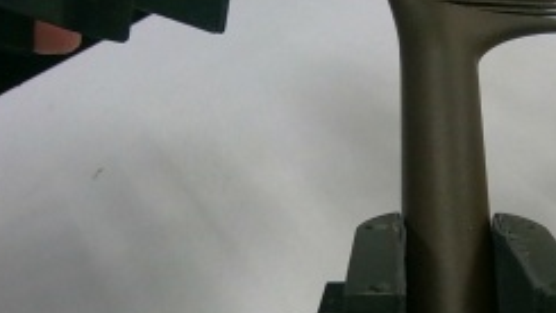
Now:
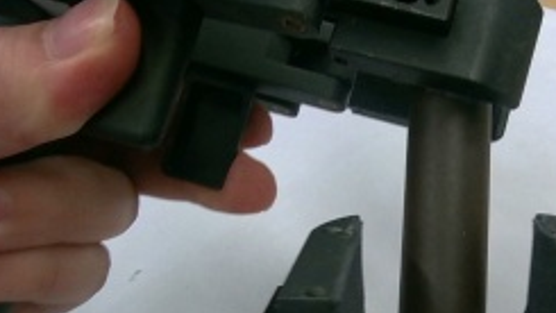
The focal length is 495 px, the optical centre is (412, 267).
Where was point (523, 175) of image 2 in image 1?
hidden
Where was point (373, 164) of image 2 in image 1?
[316, 61]
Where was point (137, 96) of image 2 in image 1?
out of view
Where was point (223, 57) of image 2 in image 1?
out of view
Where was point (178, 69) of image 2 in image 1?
out of view
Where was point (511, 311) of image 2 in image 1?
hidden
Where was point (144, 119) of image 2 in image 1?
out of view
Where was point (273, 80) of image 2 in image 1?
out of view
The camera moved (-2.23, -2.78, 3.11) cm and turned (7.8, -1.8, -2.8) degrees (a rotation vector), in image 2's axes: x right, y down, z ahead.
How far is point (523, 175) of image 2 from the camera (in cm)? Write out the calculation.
Same point in image 1: hidden, so can't triangulate
Depth ~ 27.0 cm
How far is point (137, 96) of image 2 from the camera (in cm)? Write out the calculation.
Same point in image 1: out of view, so can't triangulate
Depth ~ 9.7 cm
